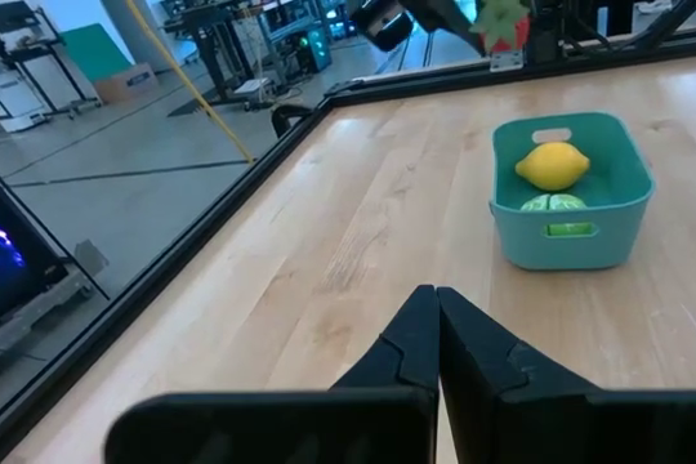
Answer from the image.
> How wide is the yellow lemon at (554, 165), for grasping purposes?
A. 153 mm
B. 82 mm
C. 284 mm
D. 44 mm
D
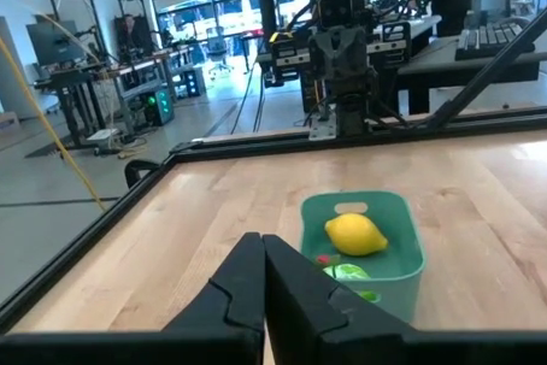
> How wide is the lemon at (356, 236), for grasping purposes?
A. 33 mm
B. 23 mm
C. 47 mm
C
